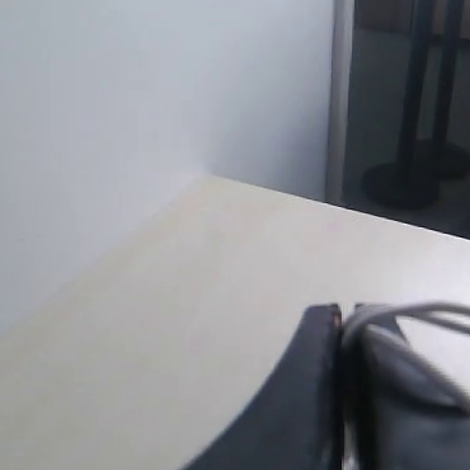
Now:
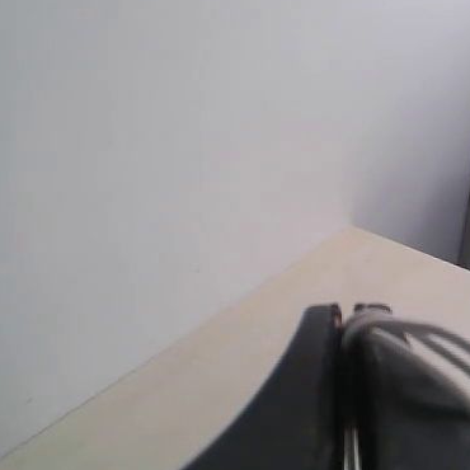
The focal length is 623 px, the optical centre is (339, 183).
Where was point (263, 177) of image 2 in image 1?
[100, 134]
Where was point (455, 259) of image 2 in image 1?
[322, 197]
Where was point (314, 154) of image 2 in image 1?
[156, 105]
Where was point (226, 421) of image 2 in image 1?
[90, 388]
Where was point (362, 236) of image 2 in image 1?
[221, 185]
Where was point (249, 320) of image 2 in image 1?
[106, 285]
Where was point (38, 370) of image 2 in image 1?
out of view
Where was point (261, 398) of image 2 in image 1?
on the gripper
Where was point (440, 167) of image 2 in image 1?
[294, 108]
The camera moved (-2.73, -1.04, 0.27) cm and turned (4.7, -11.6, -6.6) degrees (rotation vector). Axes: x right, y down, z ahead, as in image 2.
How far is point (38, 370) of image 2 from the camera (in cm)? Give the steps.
Same point in image 1: out of view, so can't triangulate
Depth by eye ≈ 58.2 cm
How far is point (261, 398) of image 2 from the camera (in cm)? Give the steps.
Same point in image 1: it moves with the camera, so can't triangulate
Depth by eye ≈ 8.3 cm
